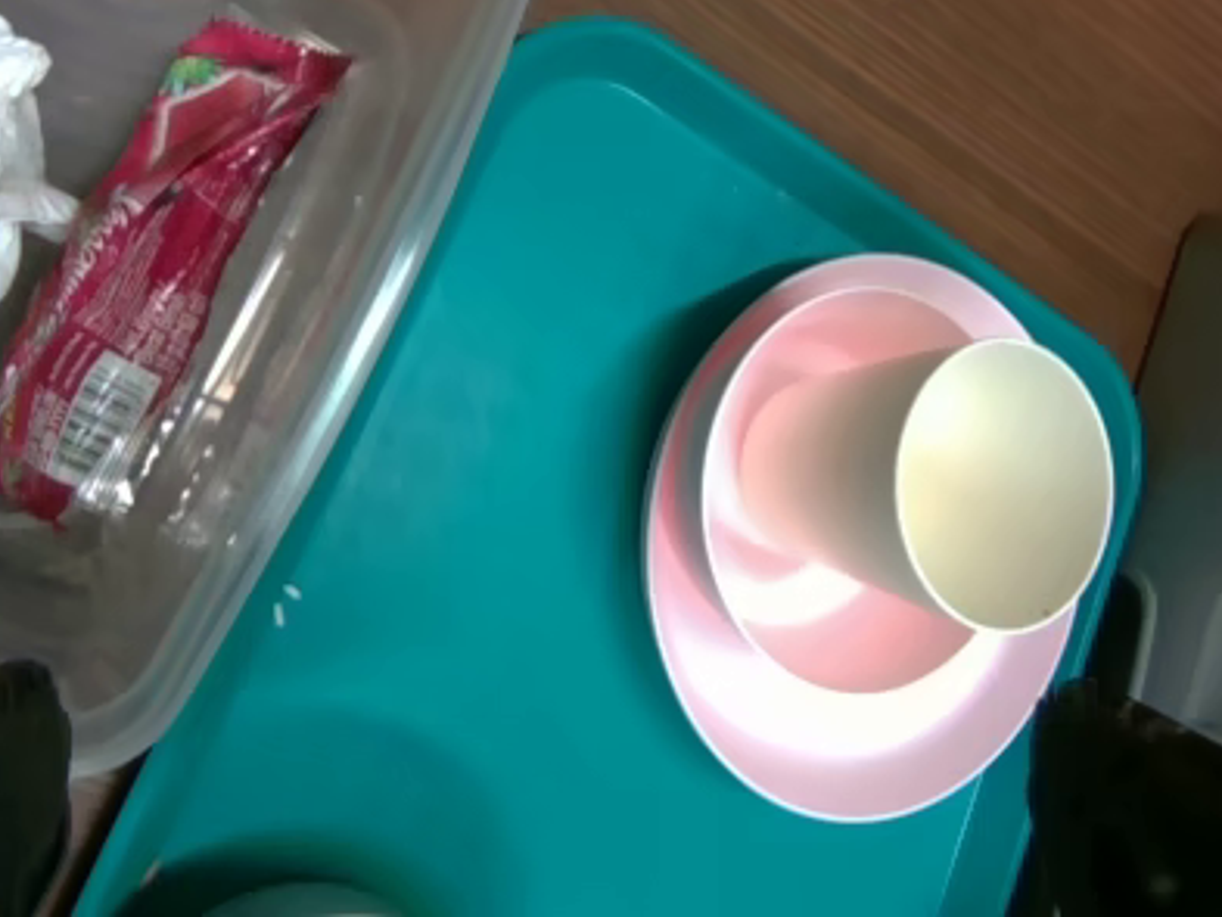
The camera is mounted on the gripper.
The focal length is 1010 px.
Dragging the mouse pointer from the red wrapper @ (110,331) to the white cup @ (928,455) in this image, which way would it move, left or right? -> Right
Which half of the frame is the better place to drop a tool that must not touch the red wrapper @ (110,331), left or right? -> Right
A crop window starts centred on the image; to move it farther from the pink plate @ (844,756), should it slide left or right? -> Left
